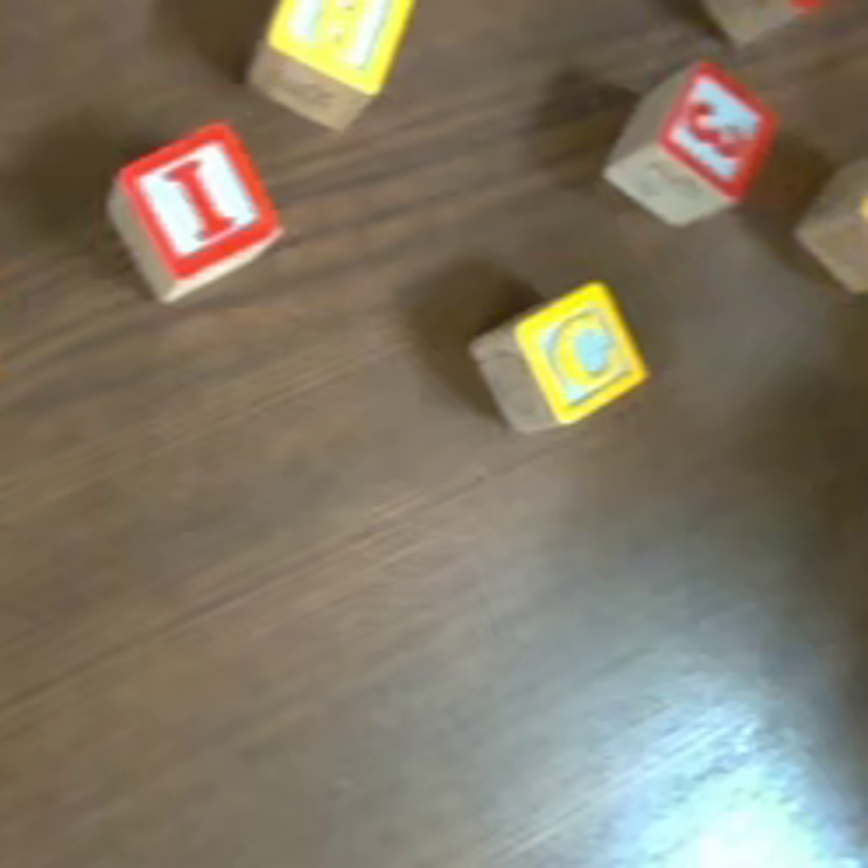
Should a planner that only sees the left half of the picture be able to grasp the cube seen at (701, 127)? No.
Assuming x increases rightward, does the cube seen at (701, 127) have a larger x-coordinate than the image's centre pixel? Yes.
